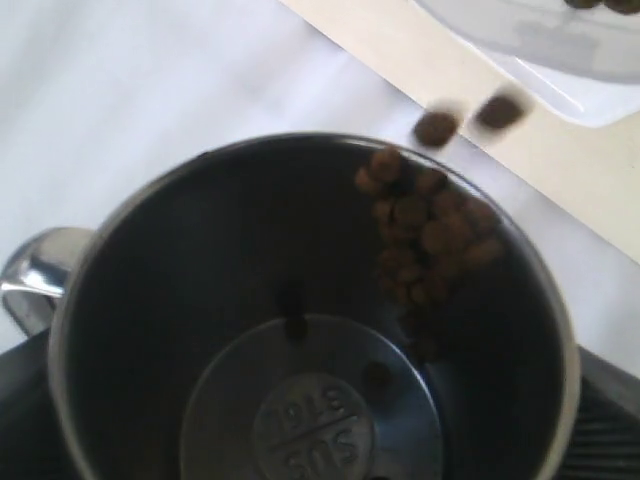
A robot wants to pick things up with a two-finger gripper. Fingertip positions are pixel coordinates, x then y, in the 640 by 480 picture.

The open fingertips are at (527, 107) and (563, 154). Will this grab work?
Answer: No

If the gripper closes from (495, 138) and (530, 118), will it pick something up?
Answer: No

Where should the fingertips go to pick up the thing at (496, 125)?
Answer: [[487, 73], [546, 111]]

